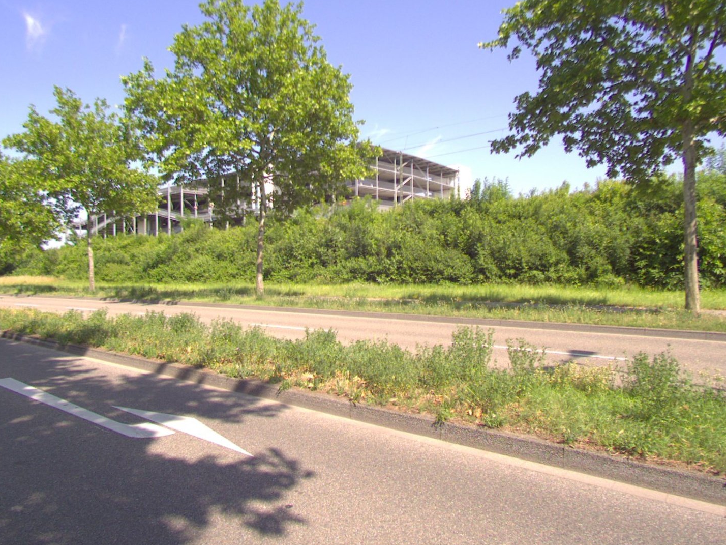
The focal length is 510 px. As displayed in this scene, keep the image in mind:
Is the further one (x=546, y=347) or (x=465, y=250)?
(x=465, y=250)

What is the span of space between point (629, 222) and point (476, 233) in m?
7.62

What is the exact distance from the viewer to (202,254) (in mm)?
48845

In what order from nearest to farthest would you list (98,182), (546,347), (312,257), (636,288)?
(546,347), (636,288), (98,182), (312,257)

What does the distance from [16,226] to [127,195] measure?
14710 mm

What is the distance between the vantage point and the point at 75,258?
66.9 meters

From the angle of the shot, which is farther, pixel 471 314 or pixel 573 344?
pixel 471 314

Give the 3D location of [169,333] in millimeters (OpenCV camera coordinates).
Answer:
(-3230, 981, 8291)

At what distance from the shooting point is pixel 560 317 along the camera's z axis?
475 inches

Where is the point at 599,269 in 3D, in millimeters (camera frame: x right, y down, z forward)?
(10277, -143, 22839)

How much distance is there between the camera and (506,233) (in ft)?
90.9

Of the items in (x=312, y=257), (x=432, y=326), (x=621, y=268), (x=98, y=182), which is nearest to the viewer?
(x=432, y=326)

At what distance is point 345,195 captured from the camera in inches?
835

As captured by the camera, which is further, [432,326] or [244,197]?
[244,197]

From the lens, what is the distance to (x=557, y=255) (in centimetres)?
2463

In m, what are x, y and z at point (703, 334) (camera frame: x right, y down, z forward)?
(6.40, 1.12, 10.02)

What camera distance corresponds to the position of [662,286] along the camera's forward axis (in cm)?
2160

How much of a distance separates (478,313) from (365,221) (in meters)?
25.8

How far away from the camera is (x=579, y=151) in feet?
51.8

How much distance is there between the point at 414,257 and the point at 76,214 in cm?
2210

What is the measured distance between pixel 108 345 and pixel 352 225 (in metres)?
28.6

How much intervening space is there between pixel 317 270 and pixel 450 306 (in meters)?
17.8

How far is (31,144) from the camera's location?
26.7m
